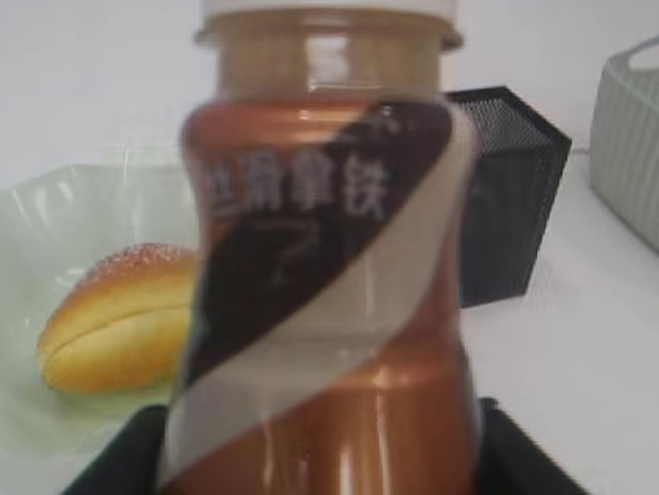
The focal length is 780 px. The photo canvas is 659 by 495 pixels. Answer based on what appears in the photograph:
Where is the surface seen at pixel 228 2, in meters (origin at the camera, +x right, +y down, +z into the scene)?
(-0.012, -0.029, 0.092)

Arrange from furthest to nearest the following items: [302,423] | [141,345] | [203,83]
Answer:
1. [203,83]
2. [141,345]
3. [302,423]

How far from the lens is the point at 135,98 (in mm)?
654

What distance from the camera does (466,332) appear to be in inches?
18.09

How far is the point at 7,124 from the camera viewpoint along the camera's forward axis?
601 mm

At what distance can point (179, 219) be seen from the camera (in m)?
0.473

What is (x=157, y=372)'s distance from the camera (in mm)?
374

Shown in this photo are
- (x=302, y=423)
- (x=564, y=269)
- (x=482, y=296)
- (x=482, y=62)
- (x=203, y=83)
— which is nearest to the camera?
(x=302, y=423)

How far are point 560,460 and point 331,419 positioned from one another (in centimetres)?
33.6

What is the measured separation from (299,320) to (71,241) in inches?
15.49

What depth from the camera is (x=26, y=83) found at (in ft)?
2.157

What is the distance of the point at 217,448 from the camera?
8.9cm

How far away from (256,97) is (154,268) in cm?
30.1

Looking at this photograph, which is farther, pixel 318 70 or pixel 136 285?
pixel 136 285

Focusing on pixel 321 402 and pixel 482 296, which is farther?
pixel 482 296

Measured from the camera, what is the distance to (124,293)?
36.8cm

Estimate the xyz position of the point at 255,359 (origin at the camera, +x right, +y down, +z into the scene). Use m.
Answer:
(-0.009, 0.013, 0.089)

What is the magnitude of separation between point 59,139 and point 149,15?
0.849 ft

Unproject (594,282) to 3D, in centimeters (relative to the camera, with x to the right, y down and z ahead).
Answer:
(17.1, 2.3, 50.8)

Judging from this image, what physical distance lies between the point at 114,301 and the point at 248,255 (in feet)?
0.959

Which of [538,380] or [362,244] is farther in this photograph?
[538,380]

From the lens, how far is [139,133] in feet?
1.994

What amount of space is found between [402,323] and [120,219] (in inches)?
15.77
